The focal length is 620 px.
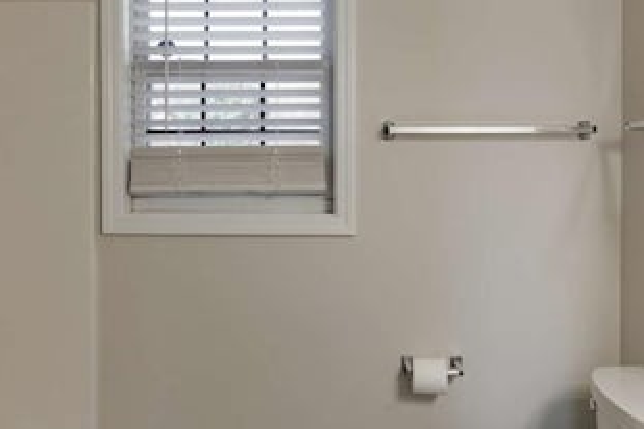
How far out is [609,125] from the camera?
6.14 ft

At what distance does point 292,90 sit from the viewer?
1.92 m

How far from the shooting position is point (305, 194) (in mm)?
1936

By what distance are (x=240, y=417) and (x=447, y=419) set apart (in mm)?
630

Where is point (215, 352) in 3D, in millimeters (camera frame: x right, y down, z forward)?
(-327, 418, 1932)

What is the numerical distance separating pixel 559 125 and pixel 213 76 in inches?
42.1

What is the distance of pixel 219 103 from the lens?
192cm

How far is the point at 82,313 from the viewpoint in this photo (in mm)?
1903

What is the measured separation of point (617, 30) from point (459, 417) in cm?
128

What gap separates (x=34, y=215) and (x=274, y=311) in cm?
79

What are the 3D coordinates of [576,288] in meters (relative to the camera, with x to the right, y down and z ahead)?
(0.78, 0.22, 1.92)

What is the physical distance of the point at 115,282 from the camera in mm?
1917

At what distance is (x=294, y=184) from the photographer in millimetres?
1900

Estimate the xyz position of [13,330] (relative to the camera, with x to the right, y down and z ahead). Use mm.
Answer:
(-945, 347, 1913)

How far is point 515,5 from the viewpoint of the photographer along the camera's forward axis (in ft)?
6.01

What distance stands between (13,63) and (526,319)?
1.75 metres

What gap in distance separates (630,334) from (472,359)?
47cm

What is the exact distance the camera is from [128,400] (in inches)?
76.5
